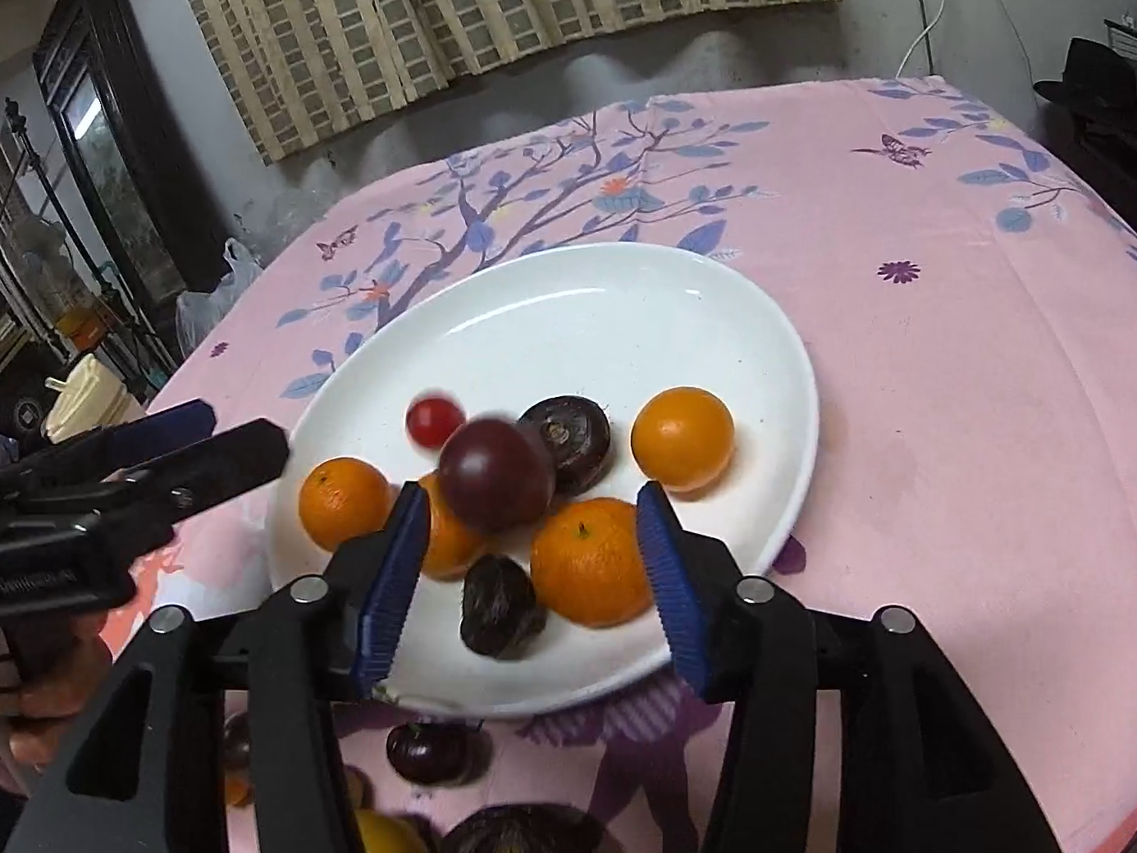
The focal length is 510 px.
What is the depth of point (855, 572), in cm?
13.8
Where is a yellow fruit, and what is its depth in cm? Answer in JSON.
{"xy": [684, 435], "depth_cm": 16.8}
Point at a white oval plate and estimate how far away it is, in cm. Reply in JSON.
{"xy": [611, 323], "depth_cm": 27.1}
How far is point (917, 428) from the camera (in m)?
0.163
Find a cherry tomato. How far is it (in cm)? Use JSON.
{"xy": [433, 420], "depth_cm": 22.5}
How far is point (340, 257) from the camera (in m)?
0.543
